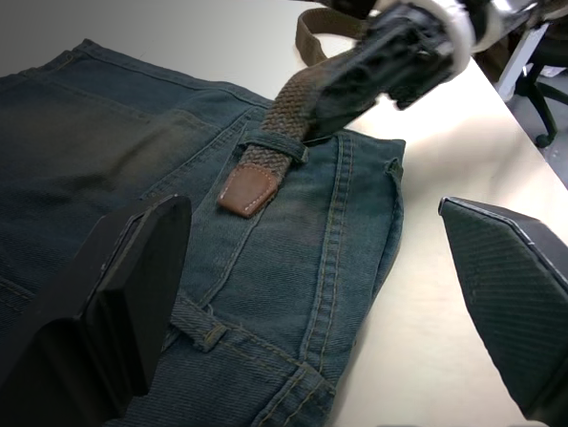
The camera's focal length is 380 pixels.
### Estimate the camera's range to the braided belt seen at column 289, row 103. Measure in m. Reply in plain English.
I'd say 0.278 metres.

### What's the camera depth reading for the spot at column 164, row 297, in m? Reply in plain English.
I'd say 0.078 metres.

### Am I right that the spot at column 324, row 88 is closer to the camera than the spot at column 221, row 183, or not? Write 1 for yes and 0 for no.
1

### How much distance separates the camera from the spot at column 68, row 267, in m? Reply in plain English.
The camera is 0.064 metres from the spot at column 68, row 267.

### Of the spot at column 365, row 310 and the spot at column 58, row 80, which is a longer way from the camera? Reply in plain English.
The spot at column 58, row 80 is the farther one.

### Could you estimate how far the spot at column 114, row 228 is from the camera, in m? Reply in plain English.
Roughly 0.072 metres.

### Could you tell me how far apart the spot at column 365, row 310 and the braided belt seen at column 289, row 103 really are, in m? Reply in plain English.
Estimated: 0.158 metres.

